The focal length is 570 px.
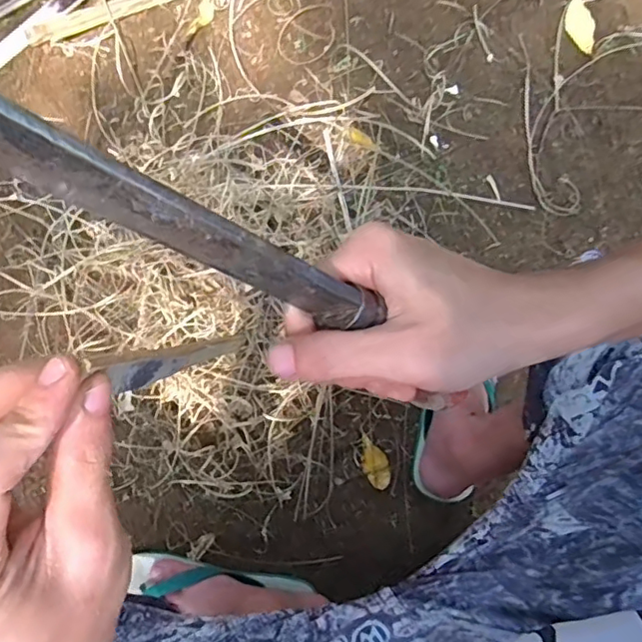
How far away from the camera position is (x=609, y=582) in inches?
17.12

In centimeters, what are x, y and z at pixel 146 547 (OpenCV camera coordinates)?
(-23.0, 29.7, 72.3)

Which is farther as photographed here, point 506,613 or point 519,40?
point 519,40

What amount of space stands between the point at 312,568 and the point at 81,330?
1.457 ft

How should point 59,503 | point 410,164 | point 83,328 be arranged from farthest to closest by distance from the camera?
point 410,164
point 83,328
point 59,503

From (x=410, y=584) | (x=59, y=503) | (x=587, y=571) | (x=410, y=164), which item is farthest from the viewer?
(x=410, y=164)

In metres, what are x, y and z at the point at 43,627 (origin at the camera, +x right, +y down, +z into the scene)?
(-0.094, 0.103, 0.183)

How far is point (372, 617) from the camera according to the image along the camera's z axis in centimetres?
48.5

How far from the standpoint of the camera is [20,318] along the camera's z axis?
2.542 feet

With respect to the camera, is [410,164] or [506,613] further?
[410,164]

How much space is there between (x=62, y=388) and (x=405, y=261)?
0.472 ft

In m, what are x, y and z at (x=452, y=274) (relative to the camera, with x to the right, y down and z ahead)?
(0.055, -0.020, 0.244)

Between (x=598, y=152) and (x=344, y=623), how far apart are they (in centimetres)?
76.1

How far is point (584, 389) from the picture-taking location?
1.468 ft

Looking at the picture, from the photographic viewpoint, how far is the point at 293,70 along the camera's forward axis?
34.74 inches

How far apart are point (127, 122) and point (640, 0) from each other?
828 mm

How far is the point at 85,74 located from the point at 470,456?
2.473 ft

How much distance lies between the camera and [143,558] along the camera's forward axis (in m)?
0.72

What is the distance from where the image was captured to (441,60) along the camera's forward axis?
0.90m

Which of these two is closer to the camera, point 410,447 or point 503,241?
point 410,447

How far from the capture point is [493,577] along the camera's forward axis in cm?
48.0

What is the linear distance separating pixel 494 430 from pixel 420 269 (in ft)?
1.45

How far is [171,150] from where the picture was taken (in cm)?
81.6
